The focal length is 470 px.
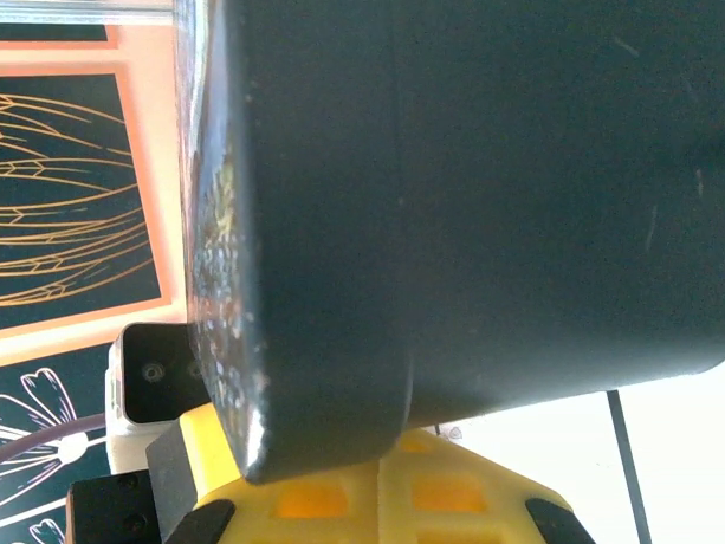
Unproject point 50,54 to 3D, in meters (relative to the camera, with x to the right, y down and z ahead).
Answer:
(-0.401, -0.279, 0.602)

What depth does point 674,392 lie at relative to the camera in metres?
0.10

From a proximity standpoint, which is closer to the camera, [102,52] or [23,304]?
[23,304]

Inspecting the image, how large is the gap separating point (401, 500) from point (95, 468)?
2.143 feet

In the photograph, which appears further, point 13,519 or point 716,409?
point 13,519

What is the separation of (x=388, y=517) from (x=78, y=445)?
0.65 m

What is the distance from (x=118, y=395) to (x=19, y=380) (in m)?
0.50

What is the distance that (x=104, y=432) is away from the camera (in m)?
0.58

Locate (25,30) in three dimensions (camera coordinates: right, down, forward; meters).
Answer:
(-0.426, -0.305, 0.594)

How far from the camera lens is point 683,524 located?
10.6cm

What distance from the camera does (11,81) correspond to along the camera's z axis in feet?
1.92

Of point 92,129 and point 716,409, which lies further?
point 92,129

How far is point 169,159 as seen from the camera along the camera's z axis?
64.0 cm

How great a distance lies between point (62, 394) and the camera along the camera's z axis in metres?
0.57

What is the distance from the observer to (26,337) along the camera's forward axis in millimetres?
566

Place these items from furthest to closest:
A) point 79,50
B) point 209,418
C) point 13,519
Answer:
1. point 79,50
2. point 13,519
3. point 209,418

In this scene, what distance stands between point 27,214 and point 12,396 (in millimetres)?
221

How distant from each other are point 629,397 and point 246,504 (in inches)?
3.77

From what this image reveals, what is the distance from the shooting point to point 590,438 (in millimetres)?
127

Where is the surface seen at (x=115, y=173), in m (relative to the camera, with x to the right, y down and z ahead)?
(-0.326, -0.130, 0.616)

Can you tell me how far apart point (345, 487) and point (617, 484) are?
0.09 metres

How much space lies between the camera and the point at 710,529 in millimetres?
100

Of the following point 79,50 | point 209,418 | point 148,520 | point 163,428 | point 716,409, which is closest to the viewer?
point 716,409
